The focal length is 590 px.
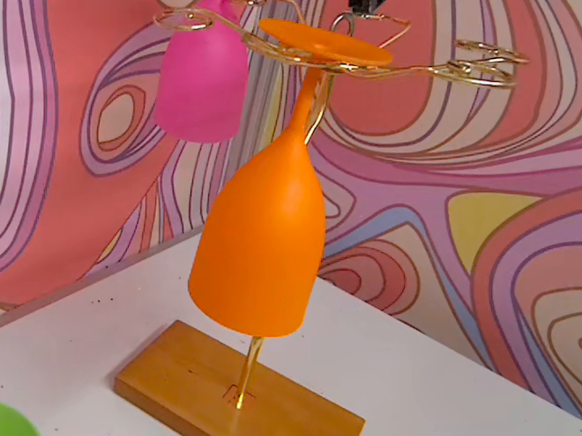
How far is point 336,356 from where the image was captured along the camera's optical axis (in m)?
0.711

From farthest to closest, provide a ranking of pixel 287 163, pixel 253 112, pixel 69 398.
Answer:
1. pixel 253 112
2. pixel 69 398
3. pixel 287 163

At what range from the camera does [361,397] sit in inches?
25.89

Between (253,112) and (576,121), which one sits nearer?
(576,121)

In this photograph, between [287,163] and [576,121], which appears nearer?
[287,163]

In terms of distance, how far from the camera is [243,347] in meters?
0.674

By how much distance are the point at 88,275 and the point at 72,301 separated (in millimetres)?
92

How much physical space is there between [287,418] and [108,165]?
0.352 meters

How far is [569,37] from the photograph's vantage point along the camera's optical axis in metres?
0.723

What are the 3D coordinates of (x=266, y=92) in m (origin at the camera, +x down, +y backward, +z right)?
(-0.169, -0.896, -0.044)

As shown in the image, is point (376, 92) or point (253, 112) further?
point (253, 112)

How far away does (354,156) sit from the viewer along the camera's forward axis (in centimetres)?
86.9

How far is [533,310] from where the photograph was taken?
31.53 inches

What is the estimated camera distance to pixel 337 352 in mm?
716

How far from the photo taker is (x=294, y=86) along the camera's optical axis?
88.6 cm

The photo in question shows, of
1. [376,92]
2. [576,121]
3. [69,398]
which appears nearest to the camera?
[69,398]

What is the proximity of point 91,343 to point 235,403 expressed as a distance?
0.554ft

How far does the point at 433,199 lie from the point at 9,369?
0.554 m

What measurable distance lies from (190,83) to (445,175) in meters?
0.399

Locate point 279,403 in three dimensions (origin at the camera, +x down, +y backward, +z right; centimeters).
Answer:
(16.8, -57.9, -1.4)

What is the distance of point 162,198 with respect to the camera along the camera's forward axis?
0.826 m

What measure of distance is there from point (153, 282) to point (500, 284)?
16.48 inches

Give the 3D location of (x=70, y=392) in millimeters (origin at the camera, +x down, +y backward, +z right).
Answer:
(158, -530, -210)
